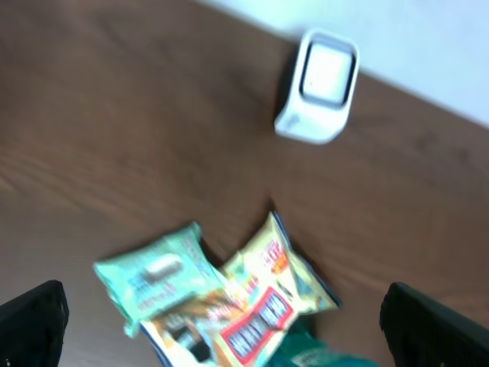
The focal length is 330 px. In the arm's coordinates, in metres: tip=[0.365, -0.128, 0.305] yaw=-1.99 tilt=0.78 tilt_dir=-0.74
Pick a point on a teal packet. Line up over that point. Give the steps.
Teal packet: at (162, 274)
Spot straight below the gripper: (141, 283)
Offset right in the image ≈ 0.022 m
Offset up in the image ≈ 0.010 m
Image right, in the arm's axes = (cos(yaw), sin(yaw)) = (cos(-1.99), sin(-1.99)) = (-0.407, -0.913)
Image up, in the arm's axes = (-sin(yaw), cos(yaw)) = (0.913, -0.407)
Move = offset right × image right + offset up × image up = 0.022 × (-0.407, -0.913) + 0.010 × (0.913, -0.407) = (0.000, -0.024) m
Target = tip + move = (0.365, -0.128) + (0.000, -0.024) = (0.365, -0.152) m
Length of the move = √(0.000² + (-0.024)²) = 0.024 m
Already lined up (within 0.02 m)? 0.024 ≥ 0.02, so no
